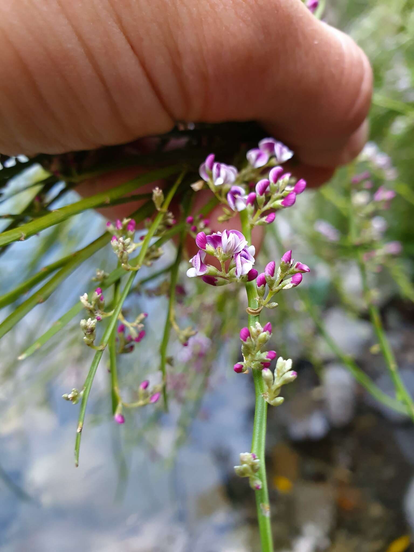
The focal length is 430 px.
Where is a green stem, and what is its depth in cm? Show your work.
Position in the image: (116, 312)
Edges: (76, 465), (182, 171)
Span in the image = √((182 − 76)² + (465 − 171)²) = 313 px
Actual span ≈ 8.6 cm
Depth = focal length × actual span ÷ span in the image = 430 × 8.6 ÷ 313 = 11.8 cm
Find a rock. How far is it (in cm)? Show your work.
Position in the image: (339, 394)
Edges: (336, 364), (341, 427)
Span in the image = √((341 − 336)² + (427 − 364)²) = 63 px
Actual span ≈ 5.3 cm
Depth = focal length × actual span ÷ span in the image = 430 × 5.3 ÷ 63 = 36.2 cm
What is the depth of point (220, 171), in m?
0.128
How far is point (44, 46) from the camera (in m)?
0.110
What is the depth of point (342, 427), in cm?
33.3
